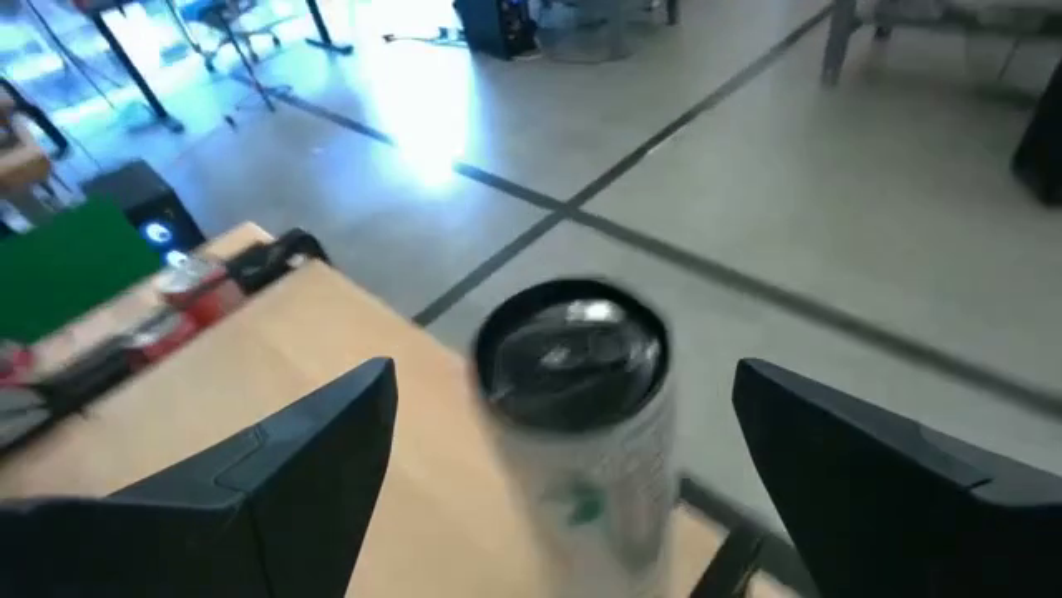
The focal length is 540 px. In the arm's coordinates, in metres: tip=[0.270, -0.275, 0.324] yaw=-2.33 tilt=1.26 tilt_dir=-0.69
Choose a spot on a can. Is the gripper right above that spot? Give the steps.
Can: at (578, 414)
Going straight down, the gripper lands at: (601, 494)
Gap right in the image ≈ -0.002 m
Gap up in the image ≈ 0.012 m
Image right, in the arm's axes = (cos(yaw), sin(yaw)) = (cos(-2.33), sin(-2.33)) = (-0.688, -0.725)
Image up, in the arm's axes = (-sin(yaw), cos(yaw)) = (0.725, -0.688)
Move = gap right × image right + gap up × image up = -0.002 × (-0.688, -0.725) + 0.012 × (0.725, -0.688) = (0.010, -0.007) m
Goal = tip + move = (0.270, -0.275) + (0.010, -0.007) = (0.280, -0.282) m
Distance to move = √(0.010² + (-0.007)²) = 0.012 m
Lined up (within 0.02 m)? 0.012 < 0.02, so yes
